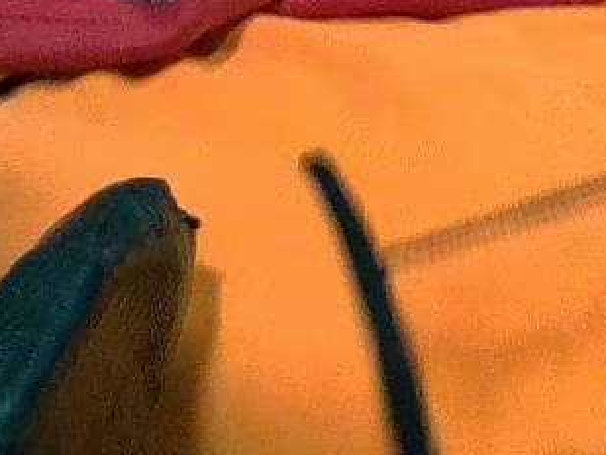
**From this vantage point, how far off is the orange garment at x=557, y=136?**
Along the camera's viewing axis, the orange garment at x=557, y=136 is 0.145 meters out.

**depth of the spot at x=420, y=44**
The spot at x=420, y=44 has a depth from the camera of 0.185 meters.

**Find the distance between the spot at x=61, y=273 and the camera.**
The distance from the camera to the spot at x=61, y=273 is 0.076 meters.

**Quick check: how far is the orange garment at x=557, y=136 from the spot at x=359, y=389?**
Going straight from the orange garment at x=557, y=136 to the spot at x=359, y=389 covers 0.068 meters.

